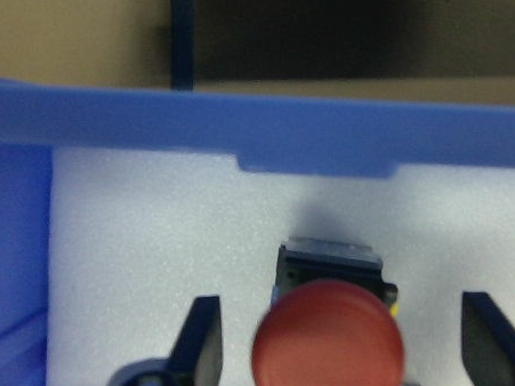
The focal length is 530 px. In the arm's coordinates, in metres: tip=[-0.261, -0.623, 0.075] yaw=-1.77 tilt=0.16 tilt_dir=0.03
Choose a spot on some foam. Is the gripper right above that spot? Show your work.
Foam: pixel (157, 228)
Going straight down, the gripper lands at: (340, 320)
Gap right in the picture ≈ -0.072 m
Gap up in the picture ≈ 0.021 m
Picture right, in the arm's axes = (cos(yaw), sin(yaw)) = (cos(-1.77), sin(-1.77)) = (-0.198, -0.980)
Picture up, in the arm's axes = (-sin(yaw), cos(yaw)) = (0.980, -0.198)
Move = gap right * picture right + gap up * picture up = -0.072 * (-0.198, -0.980) + 0.021 * (0.980, -0.198) = (0.035, 0.066) m
Goal = tip + move = (-0.261, -0.623) + (0.035, 0.066) = (-0.226, -0.557) m
Length of the move = sqrt(0.035^2 + 0.066^2) = 0.075 m
Lined up (within 0.02 m)? 0.075 >= 0.02, so no
